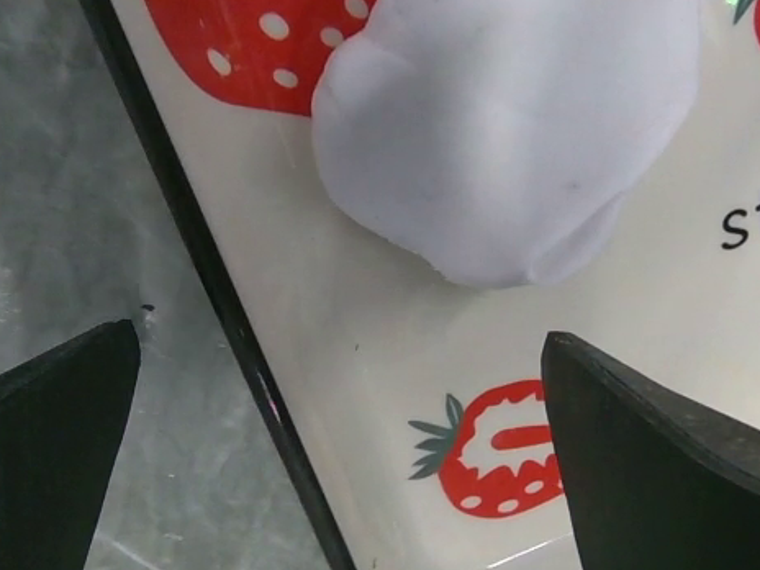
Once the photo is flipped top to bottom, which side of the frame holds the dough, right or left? Right.
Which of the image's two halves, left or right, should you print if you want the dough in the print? Right.
